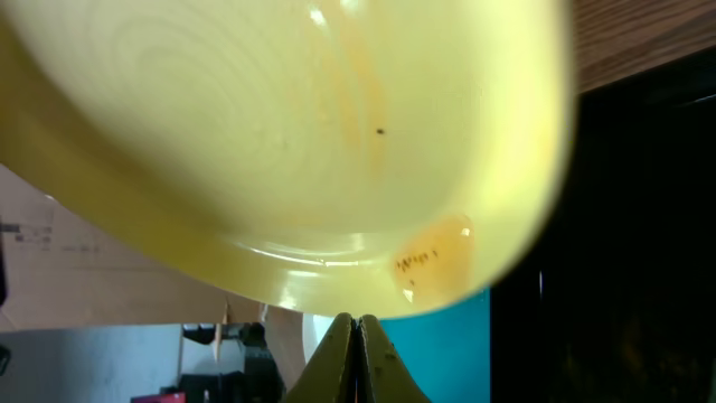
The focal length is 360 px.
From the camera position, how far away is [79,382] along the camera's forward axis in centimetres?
318.9

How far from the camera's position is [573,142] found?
227 millimetres

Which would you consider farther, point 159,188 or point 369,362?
point 159,188

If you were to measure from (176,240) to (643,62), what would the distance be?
25.6cm

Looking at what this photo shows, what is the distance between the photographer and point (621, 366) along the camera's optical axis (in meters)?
0.191

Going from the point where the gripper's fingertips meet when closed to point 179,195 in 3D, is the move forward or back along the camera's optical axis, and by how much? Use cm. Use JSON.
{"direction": "forward", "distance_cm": 4.6}

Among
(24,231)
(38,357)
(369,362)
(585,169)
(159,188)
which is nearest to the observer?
(369,362)

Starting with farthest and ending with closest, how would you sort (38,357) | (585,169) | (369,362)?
(38,357) → (585,169) → (369,362)

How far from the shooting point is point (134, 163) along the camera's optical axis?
0.133 metres

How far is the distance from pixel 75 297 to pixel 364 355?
49.20 inches

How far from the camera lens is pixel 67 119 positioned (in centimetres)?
12.4

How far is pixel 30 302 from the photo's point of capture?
0.980m

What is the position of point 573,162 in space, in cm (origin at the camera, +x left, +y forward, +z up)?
(-13.7, 22.6, 2.3)

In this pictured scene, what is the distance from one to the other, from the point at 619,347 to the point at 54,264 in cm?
127.8

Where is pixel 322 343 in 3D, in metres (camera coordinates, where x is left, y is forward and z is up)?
(0.007, 0.075, -0.030)

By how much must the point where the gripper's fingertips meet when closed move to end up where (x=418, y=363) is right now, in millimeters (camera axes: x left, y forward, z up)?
(-58, 230, -111)

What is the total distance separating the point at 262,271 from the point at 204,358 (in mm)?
3585

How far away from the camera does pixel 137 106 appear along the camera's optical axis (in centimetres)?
11.5

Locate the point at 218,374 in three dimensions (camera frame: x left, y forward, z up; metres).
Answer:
(1.198, 3.178, -1.536)

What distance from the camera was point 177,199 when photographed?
142mm

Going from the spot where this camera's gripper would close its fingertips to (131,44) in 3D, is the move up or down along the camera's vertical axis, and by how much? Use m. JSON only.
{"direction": "up", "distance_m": 0.078}

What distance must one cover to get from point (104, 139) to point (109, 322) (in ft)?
3.775

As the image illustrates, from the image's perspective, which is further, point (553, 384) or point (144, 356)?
point (144, 356)

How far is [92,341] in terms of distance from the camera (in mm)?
3250

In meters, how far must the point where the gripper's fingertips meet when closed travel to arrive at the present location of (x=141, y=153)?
0.098

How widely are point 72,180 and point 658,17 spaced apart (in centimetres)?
29.2

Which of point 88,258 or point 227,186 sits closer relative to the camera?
point 227,186
